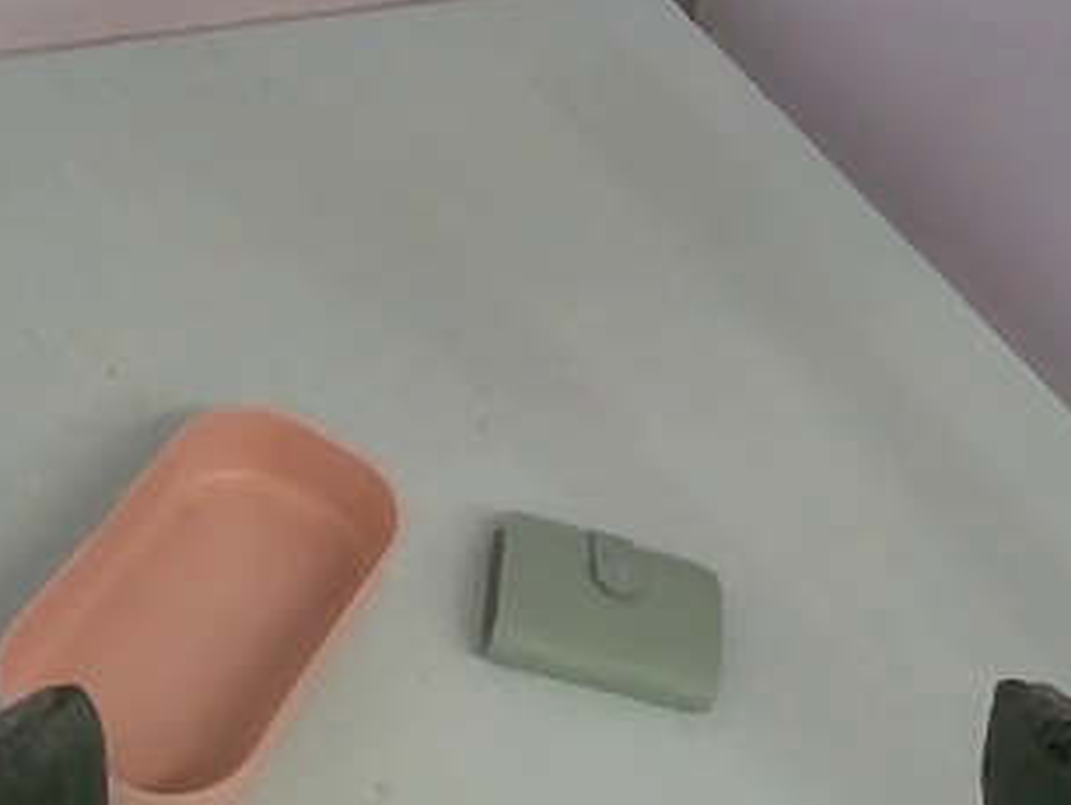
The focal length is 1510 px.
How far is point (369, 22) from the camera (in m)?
0.91
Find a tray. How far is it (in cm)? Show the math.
Position in the image: (194, 614)
Endpoints: (102, 524), (300, 697)
Span in the image = √((300 − 102)² + (697 − 524)²) = 263 px
Physical span ≈ 10.5 cm
Depth = focal length × physical span ÷ span in the image = 1510 × 10.5 ÷ 263 = 60.3 cm
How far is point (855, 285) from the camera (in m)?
0.91
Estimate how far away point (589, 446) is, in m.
0.75
